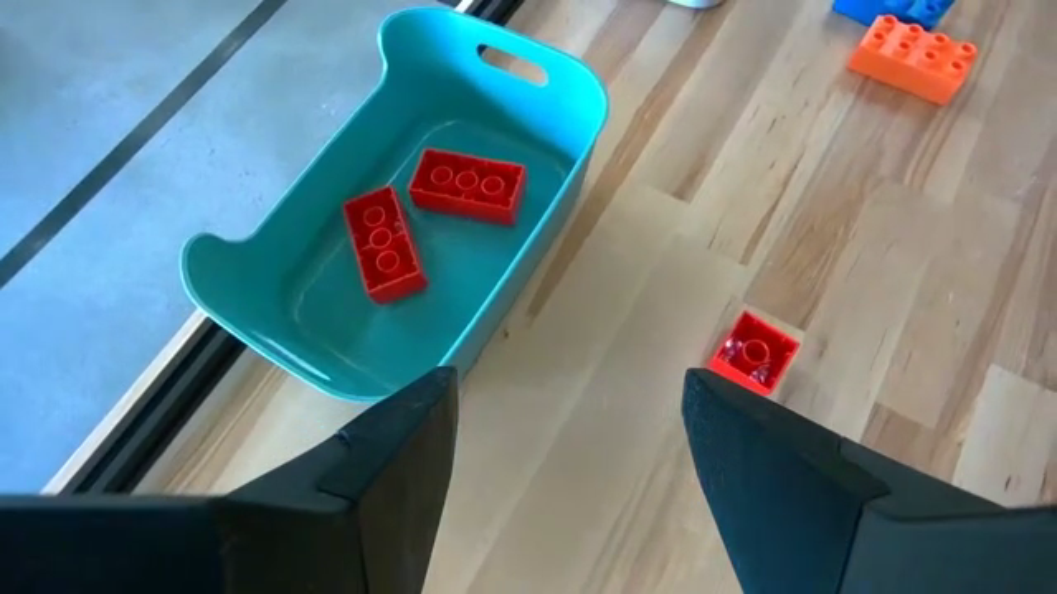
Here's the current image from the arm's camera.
**If the photo were read like a map with north at the top, which of the orange block located at (909, 56) or the small red block located at (380, 231) would be further north?
A: the small red block
B: the orange block**
B

**If this picture were rotated 180 degrees, would the small red block located at (380, 231) end up to the right or left of the orange block located at (909, 56)?
A: left
B: right**
B

**Cropping away the half of the image without the part of the teal bin located at (273, 282), which half would be kept, left or right?
A: right
B: left**
B

**In a coordinate system for this image where y increases upward, would the orange block located at (909, 56) get a higher y value than the small red block located at (380, 231)?
A: no
B: yes**
B

**To check whether a tray fits between them, you run a ruler from the orange block located at (909, 56) toward the small red block located at (380, 231). Which way in the picture does it point, right or left?
A: right
B: left**
B

